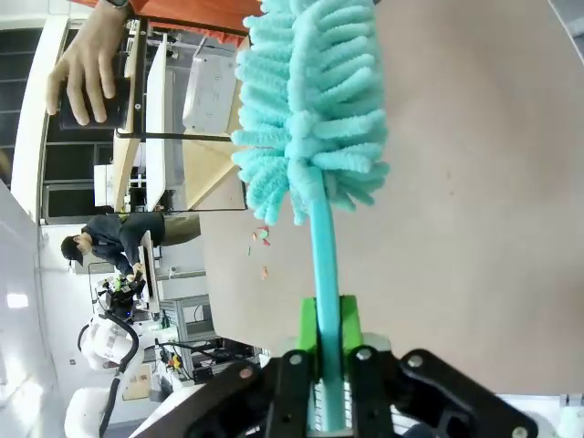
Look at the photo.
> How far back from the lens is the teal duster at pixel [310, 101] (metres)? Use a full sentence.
Measured from the camera, the teal duster at pixel [310, 101] is 0.14m away.
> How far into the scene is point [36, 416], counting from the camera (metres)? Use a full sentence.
Relative to the camera, point [36, 416] sits at a depth of 3.26m.
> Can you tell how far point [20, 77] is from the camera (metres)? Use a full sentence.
The camera depth at point [20, 77] is 4.05m.
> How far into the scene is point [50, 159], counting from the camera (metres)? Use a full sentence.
The camera sees point [50, 159] at a depth of 5.19m.
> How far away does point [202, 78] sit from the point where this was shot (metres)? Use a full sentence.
From the viewpoint of this photo, point [202, 78] is 0.49m away.
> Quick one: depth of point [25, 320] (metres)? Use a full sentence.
The distance between the lens and point [25, 320] is 3.87m.
